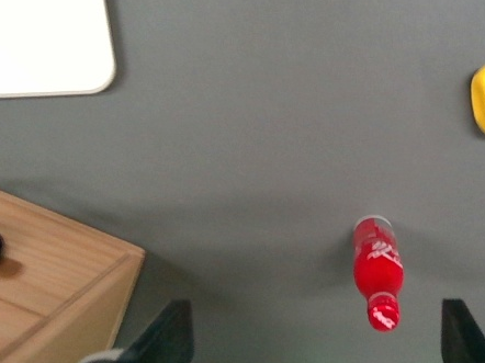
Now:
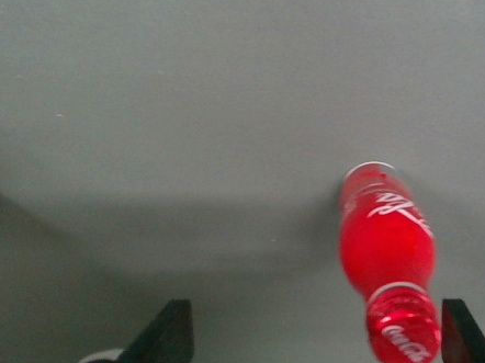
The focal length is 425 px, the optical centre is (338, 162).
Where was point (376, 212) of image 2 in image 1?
[371, 256]
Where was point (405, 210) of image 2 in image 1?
[386, 253]
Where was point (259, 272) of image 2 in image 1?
[305, 287]
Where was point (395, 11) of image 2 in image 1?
[377, 129]
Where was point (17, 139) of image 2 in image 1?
[157, 217]
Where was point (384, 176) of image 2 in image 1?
[377, 228]
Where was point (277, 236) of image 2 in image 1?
[315, 264]
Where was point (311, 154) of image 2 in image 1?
[332, 214]
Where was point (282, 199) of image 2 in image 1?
[317, 242]
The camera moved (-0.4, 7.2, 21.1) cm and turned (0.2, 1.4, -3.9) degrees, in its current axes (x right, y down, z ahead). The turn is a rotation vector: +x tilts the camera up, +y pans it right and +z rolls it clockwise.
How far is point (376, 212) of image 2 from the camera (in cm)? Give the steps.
Match in image 1: (371, 256)
Lens distortion: small
Without the rotation = (371, 256) rotated by (-0.2, -1.4, 3.9) degrees = (354, 259)
Disparity in y = 259 - 212 = 47 px
Pixels from centre = 259 - 162 = 97 px
Depth = (focal length · move down - pixels from centre · move ahead) / disparity = (425 · 7.2 - 97 · 21.1) / 47 = (3060 - 2046.7) / 47 = 1013.3 / 47 = 21.6 cm
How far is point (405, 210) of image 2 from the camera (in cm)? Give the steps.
Match in image 1: (386, 253)
Lens distortion: small
Without the rotation = (386, 253) rotated by (-0.2, -1.4, 3.9) degrees = (369, 257)
Disparity in y = 257 - 210 = 47 px
Pixels from centre = 257 - 162 = 95 px
Depth = (focal length · move down - pixels from centre · move ahead) / disparity = (425 · 7.2 - 95 · 21.1) / 47 = (3060 - 2004.5) / 47 = 1055.5 / 47 = 22.5 cm
